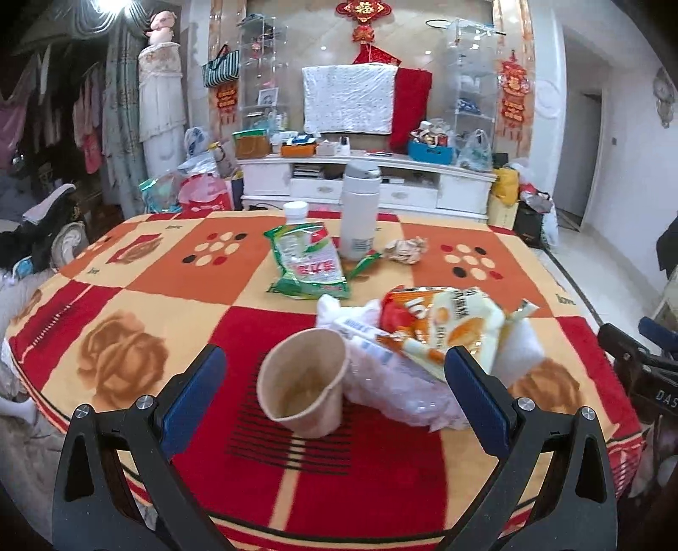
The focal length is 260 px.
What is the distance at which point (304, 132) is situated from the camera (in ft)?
6.312

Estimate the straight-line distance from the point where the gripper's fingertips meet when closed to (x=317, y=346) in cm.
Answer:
8.6

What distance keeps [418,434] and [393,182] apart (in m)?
1.793

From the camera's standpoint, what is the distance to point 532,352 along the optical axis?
181 mm

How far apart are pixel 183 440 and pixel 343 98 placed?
2219 millimetres

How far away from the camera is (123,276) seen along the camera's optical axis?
0.412 metres

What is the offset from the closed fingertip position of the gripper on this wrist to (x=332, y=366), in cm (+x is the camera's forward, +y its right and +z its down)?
(8.1, -0.2, 4.0)

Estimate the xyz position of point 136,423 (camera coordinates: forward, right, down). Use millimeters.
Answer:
(51, -59, 43)

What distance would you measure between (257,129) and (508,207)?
6.514 ft

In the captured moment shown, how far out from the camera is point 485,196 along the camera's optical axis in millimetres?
1627

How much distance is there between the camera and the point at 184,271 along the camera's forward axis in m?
0.431

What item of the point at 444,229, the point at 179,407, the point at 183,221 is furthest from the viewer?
the point at 183,221

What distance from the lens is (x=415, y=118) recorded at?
168.7 centimetres

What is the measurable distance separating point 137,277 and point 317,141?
1675 millimetres

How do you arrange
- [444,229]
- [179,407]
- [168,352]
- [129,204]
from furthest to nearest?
[129,204] → [444,229] → [168,352] → [179,407]

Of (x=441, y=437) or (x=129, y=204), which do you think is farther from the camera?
(x=129, y=204)

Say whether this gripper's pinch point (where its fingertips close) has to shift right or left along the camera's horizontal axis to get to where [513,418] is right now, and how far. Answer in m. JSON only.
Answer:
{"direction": "right", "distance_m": 0.054}

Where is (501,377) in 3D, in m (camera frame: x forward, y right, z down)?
(0.201, 0.159, 0.096)

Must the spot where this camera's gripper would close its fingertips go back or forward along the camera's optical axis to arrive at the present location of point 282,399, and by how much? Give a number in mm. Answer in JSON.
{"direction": "forward", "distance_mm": 75}

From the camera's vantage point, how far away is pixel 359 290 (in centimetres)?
39.0

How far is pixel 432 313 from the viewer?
0.228 meters

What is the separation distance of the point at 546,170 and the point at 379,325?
2.539m

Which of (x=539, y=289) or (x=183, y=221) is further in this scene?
(x=183, y=221)

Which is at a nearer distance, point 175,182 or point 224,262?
point 224,262

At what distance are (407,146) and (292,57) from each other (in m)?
1.267

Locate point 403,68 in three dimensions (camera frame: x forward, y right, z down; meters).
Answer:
(1.508, 0.528, -1.638)

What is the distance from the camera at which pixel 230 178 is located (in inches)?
77.48
